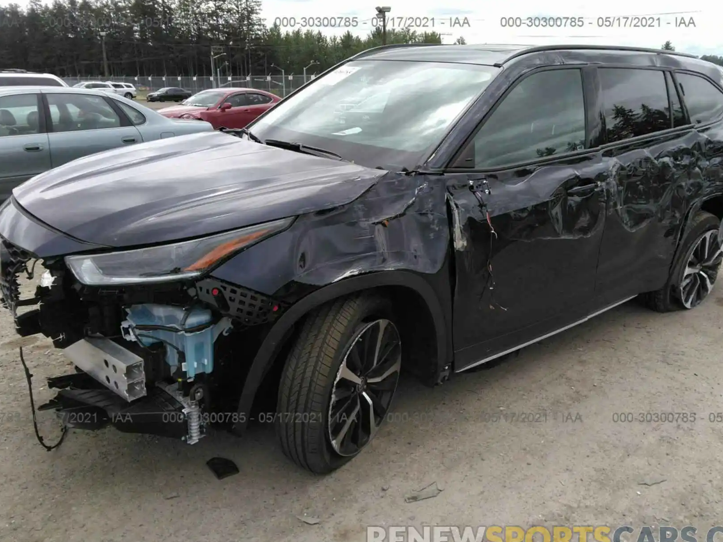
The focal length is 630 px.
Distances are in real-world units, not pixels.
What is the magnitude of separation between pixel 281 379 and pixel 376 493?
0.69 m

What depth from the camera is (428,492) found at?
2.85 metres

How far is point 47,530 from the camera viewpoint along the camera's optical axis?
8.47 feet

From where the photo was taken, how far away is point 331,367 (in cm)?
264

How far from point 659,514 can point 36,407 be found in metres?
3.21

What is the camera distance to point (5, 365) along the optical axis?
3.91 metres

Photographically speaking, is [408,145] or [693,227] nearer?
[408,145]

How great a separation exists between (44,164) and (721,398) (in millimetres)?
7042

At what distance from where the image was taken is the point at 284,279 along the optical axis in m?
2.44

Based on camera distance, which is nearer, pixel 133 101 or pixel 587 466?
pixel 587 466

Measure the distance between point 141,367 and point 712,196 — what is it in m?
4.21

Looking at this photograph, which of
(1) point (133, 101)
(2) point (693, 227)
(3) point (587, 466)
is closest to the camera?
(3) point (587, 466)

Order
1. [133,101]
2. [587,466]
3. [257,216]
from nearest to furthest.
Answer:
[257,216]
[587,466]
[133,101]

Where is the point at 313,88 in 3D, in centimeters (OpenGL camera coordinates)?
(-32, 121, -415)

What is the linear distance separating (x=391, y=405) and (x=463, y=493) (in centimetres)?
81

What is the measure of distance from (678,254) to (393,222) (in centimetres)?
284

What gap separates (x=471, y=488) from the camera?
2.89m

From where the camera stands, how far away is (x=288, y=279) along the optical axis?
245 cm

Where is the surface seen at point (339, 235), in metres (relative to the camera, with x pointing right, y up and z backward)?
(-0.09, 0.15, -2.59)

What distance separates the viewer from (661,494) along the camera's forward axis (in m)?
2.88

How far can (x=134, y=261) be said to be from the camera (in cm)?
234

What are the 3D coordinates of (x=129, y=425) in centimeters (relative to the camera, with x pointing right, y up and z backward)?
(-92, -61, -255)

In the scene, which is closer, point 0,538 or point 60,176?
point 0,538
